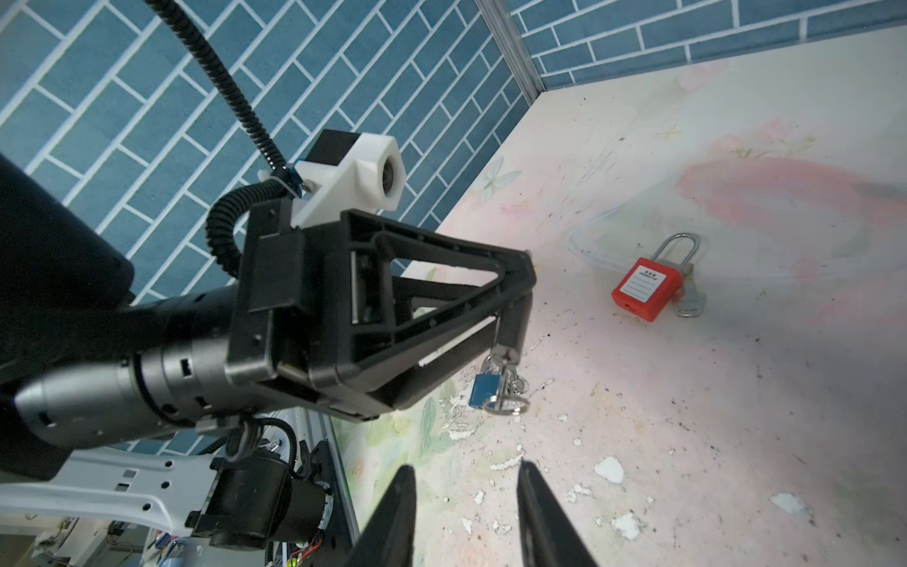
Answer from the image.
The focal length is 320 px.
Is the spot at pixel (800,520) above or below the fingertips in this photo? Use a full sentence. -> The spot at pixel (800,520) appears below the fingertips in the photo.
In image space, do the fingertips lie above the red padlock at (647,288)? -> No.
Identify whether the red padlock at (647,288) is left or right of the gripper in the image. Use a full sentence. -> With the gripper as reference, the red padlock at (647,288) sits to the right.
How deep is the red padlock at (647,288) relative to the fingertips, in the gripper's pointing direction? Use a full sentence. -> Looking down the gripper's axis, the fingertips are behind the red padlock at (647,288) by 7.8 in.
